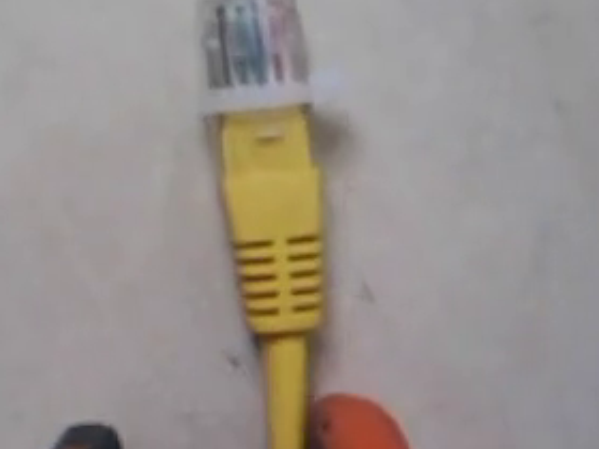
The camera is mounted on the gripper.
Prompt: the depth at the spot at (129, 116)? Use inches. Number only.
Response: 5

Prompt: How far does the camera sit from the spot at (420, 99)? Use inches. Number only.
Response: 5

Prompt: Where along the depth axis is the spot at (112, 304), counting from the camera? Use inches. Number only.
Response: 5

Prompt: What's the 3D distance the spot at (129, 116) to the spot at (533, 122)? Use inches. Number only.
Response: 2

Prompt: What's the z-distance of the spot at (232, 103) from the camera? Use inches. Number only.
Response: 5

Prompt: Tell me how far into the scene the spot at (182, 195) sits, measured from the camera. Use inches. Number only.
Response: 5

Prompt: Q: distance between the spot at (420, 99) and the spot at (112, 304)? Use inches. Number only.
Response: 2

